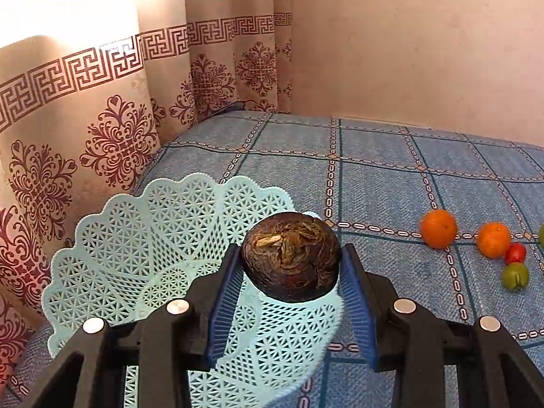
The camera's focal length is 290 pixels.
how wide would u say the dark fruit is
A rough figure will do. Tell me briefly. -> I'd say 4 centimetres.
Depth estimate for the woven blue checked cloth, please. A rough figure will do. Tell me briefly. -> About 37 centimetres from the camera.
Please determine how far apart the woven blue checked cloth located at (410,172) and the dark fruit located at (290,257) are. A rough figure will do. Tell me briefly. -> Roughly 31 centimetres in a straight line.
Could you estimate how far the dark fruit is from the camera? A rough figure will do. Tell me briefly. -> Roughly 11 centimetres.
